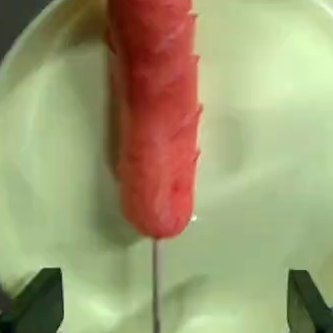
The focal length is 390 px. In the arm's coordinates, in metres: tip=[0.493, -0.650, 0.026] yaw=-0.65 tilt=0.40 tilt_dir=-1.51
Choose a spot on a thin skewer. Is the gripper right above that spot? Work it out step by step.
Thin skewer: pixel (157, 305)
Where the gripper would land: (168, 245)
Error right in the picture ≈ -0.007 m
Error up in the picture ≈ -0.028 m
Picture right, in the arm's axes = (cos(yaw), sin(yaw)) = (cos(-0.65), sin(-0.65)) = (0.796, -0.605)
Picture up, in the arm's axes = (-sin(yaw), cos(yaw)) = (0.605, 0.796)
Move = error right × picture right + error up × picture up = -0.007 × (0.796, -0.605) + (-0.028) × (0.605, 0.796) = (-0.023, -0.018) m
New position = tip + move = (0.493, -0.650) + (-0.023, -0.018) = (0.470, -0.668) m
Length of the move = √((-0.023)² + (-0.018)²) = 0.029 m
Lined up (within 0.02 m)? 0.029 ≥ 0.02, so no
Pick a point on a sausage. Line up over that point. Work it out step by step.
Sausage: pixel (154, 95)
Where the gripper would land: (168, 245)
Error right in the picture ≈ -0.005 m
Error up in the picture ≈ 0.074 m
Picture right, in the arm's axes = (cos(yaw), sin(yaw)) = (cos(-0.65), sin(-0.65)) = (0.796, -0.605)
Picture up, in the arm's axes = (-sin(yaw), cos(yaw)) = (0.605, 0.796)
Move = error right × picture right + error up × picture up = -0.005 × (0.796, -0.605) + 0.074 × (0.605, 0.796) = (0.041, 0.062) m
New position = tip + move = (0.493, -0.650) + (0.041, 0.062) = (0.534, -0.588) m
Length of the move = √(0.041² + 0.062²) = 0.074 m
Already lined up (within 0.02 m)? 0.074 ≥ 0.02, so no
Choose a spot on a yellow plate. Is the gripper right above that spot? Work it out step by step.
Yellow plate: pixel (297, 155)
Where the gripper would land: (168, 245)
Error right in the picture ≈ 0.061 m
Error up in the picture ≈ 0.035 m
Picture right, in the arm's axes = (cos(yaw), sin(yaw)) = (cos(-0.65), sin(-0.65)) = (0.796, -0.605)
Picture up, in the arm's axes = (-sin(yaw), cos(yaw)) = (0.605, 0.796)
Move = error right × picture right + error up × picture up = 0.061 × (0.796, -0.605) + 0.035 × (0.605, 0.796) = (0.070, -0.009) m
New position = tip + move = (0.493, -0.650) + (0.070, -0.009) = (0.563, -0.659) m
Length of the move = √(0.070² + (-0.009)²) = 0.071 m
Lined up (within 0.02 m)? 0.071 ≥ 0.02, so no
